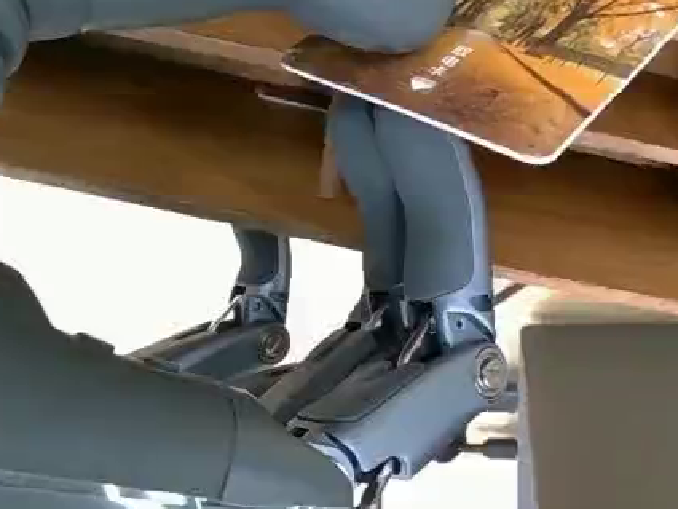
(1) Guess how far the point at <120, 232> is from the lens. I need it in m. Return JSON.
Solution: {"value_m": 0.348}
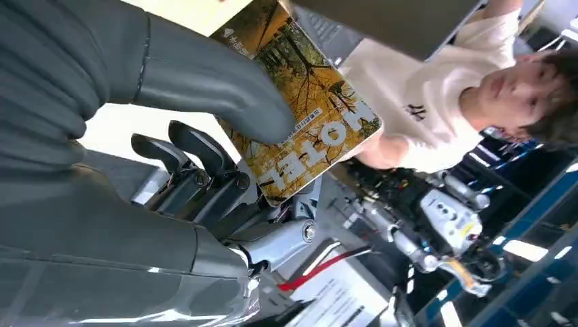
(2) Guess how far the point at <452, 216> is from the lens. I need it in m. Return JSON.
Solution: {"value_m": 1.824}
